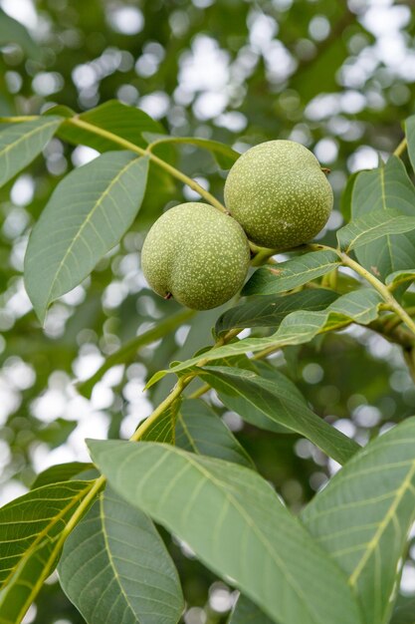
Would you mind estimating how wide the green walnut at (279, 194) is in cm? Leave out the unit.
4.4
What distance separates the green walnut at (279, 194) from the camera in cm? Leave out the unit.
48.7
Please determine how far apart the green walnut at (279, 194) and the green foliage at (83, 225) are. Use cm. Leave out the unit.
8.5
